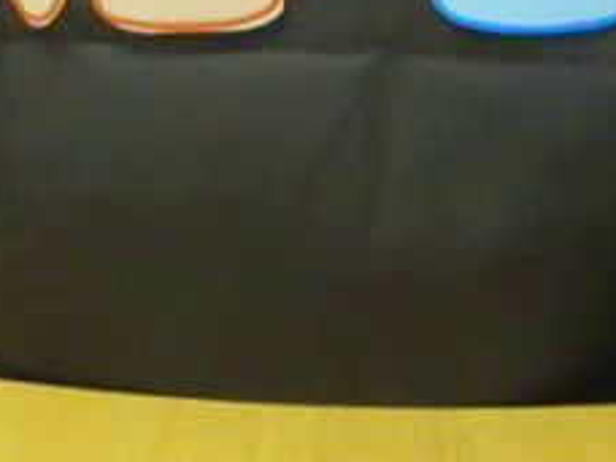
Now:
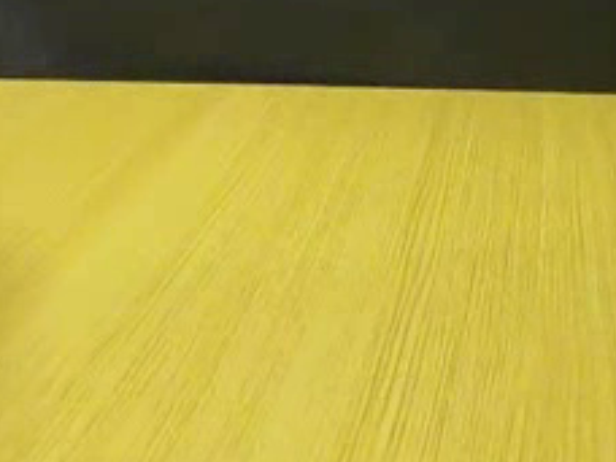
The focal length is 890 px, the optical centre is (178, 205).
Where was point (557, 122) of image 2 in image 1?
[269, 444]
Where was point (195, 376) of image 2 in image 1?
out of view
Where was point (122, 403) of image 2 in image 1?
out of view
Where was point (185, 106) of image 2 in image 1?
out of view
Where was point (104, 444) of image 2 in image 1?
out of view
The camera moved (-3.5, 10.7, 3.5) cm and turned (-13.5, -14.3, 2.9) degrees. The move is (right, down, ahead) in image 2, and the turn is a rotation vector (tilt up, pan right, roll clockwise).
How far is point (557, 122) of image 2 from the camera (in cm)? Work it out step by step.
Same point in image 1: (269, 444)
Lens distortion: too large to triangulate
Depth by eye: about 57.7 cm
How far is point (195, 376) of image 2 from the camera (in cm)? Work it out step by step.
Same point in image 1: out of view, so can't triangulate
Depth by eye: about 38.0 cm
